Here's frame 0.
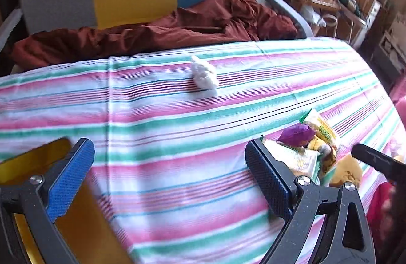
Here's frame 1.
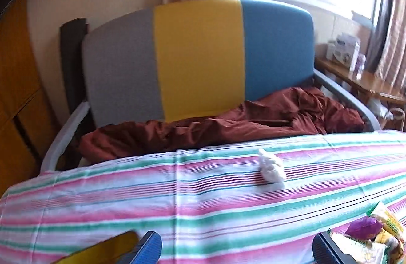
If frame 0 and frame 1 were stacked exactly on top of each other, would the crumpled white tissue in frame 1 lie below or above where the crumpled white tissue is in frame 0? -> below
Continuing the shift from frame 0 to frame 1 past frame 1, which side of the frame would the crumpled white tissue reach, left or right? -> right
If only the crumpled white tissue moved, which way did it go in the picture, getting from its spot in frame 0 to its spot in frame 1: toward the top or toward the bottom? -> toward the bottom
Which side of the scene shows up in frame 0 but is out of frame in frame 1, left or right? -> right
